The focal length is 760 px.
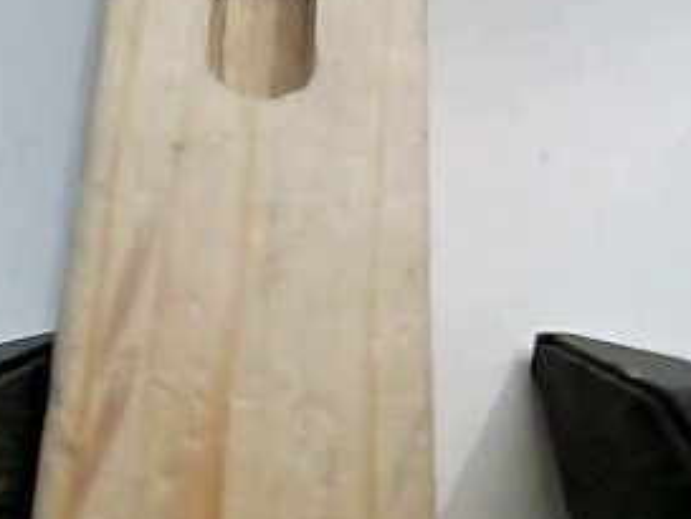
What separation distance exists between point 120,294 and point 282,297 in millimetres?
17

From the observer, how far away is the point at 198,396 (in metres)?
0.074

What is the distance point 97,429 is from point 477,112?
0.235 ft

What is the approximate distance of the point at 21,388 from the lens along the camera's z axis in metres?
0.076

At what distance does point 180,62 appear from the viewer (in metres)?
0.088

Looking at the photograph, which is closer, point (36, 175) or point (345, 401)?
point (345, 401)

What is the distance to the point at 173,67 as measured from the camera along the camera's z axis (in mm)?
87

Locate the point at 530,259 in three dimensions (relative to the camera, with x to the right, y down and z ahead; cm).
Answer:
(2.5, 0.0, 10.7)

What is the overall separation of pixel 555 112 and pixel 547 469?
2.03 inches

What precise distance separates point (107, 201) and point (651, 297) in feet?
0.238

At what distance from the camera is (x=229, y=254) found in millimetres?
80

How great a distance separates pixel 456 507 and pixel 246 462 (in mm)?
33

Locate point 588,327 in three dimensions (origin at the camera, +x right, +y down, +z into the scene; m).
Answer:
(0.032, 0.009, 0.104)

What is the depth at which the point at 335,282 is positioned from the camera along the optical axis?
0.264ft

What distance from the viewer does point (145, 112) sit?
0.085 metres

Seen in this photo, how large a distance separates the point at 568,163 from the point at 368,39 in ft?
0.124

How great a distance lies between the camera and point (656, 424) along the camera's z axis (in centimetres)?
7.0

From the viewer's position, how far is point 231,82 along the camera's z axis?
96 millimetres

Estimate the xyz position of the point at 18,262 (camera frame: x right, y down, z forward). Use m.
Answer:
(-0.044, 0.000, 0.101)
